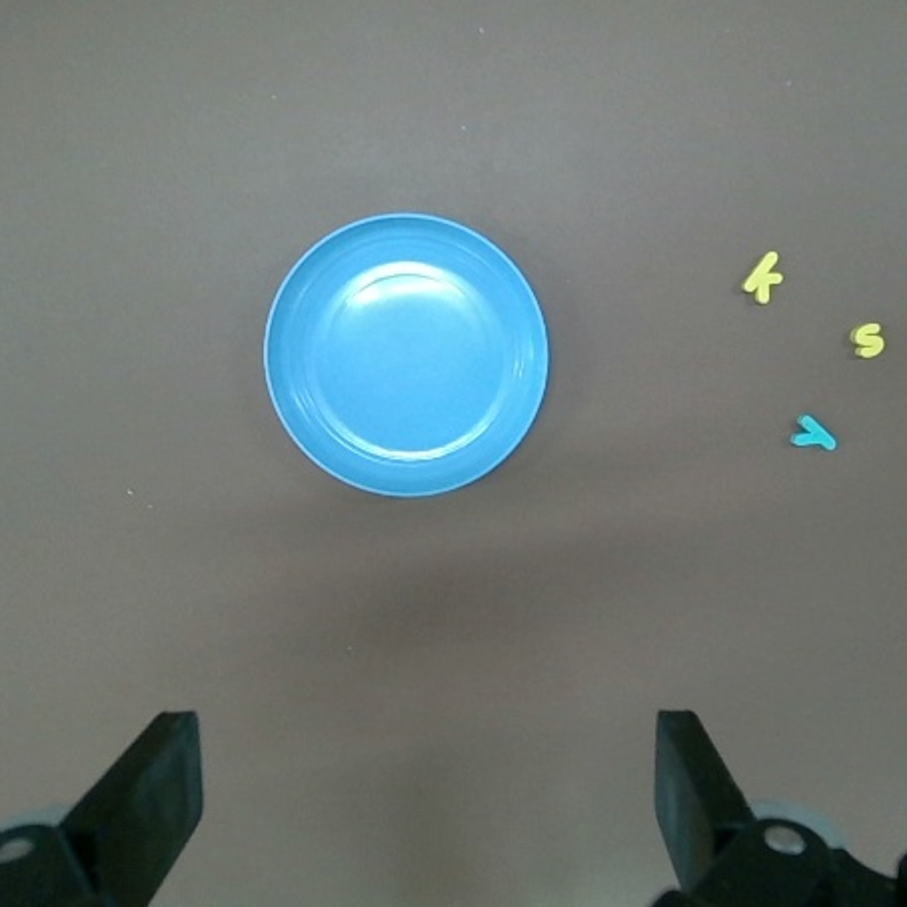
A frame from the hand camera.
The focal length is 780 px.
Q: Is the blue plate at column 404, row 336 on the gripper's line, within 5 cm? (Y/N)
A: N
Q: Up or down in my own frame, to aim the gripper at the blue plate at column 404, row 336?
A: Move the gripper up.
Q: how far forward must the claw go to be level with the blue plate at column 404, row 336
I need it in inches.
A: 15.9 in more.
